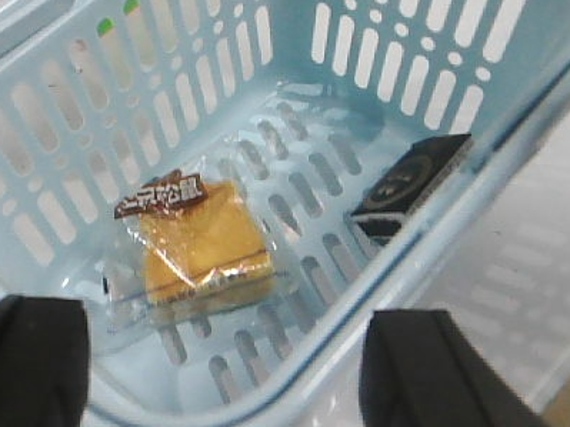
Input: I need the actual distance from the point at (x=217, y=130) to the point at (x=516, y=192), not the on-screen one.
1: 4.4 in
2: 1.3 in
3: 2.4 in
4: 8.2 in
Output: 4
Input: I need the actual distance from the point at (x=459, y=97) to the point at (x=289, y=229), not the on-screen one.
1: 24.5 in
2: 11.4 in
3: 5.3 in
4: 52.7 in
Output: 3
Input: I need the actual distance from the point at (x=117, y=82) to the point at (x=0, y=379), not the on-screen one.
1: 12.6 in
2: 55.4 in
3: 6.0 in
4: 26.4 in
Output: 1
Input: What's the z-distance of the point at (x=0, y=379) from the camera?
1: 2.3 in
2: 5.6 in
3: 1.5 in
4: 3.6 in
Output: 4
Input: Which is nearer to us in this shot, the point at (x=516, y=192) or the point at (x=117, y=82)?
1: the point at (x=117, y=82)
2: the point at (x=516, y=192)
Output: 1
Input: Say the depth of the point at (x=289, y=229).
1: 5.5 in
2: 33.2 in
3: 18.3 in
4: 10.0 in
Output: 3
